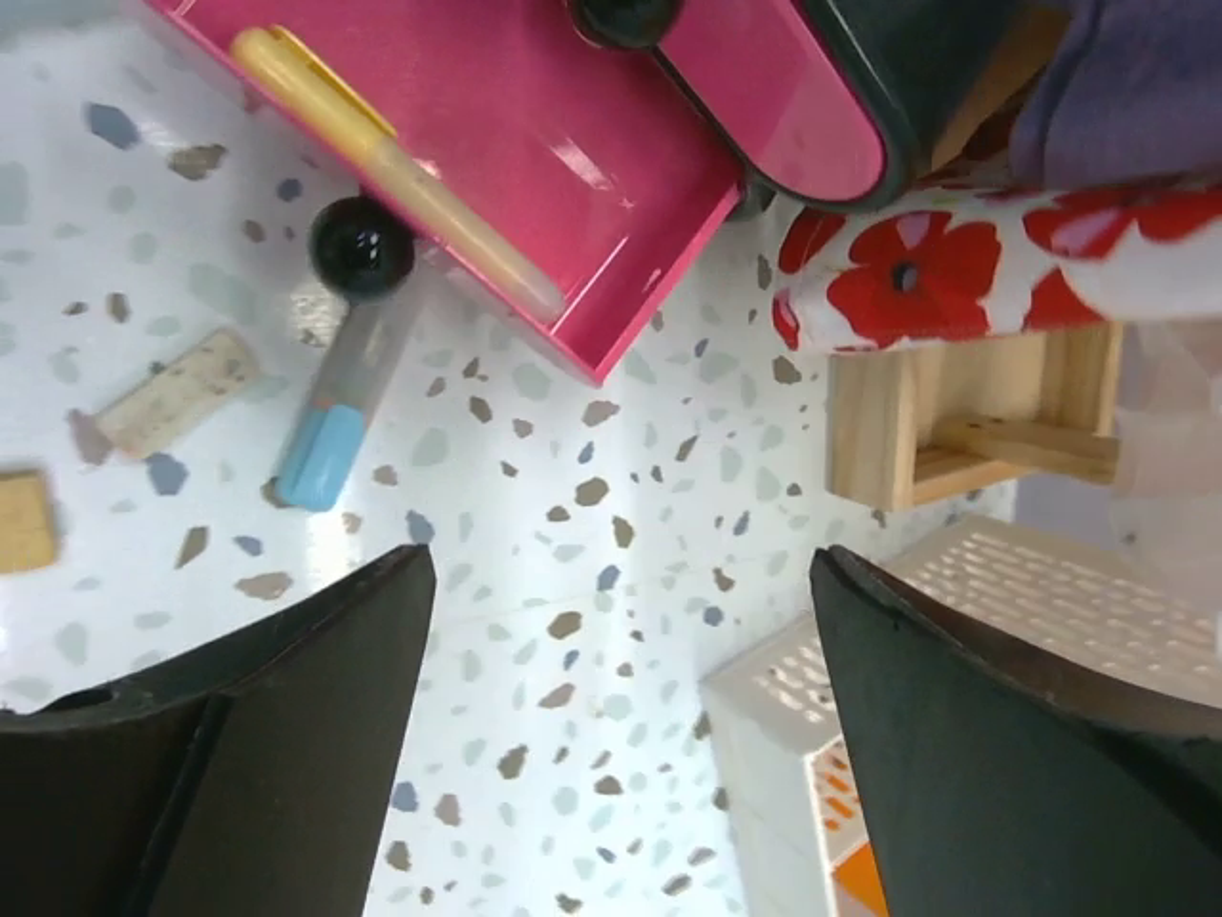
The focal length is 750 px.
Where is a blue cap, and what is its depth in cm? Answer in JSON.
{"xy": [329, 438], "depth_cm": 29.4}
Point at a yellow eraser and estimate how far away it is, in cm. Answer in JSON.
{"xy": [27, 530], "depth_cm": 25.2}
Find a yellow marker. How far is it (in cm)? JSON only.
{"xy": [273, 58], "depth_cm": 19.4}
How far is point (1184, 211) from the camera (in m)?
0.198
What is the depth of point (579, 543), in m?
0.386
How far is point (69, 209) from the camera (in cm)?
24.9
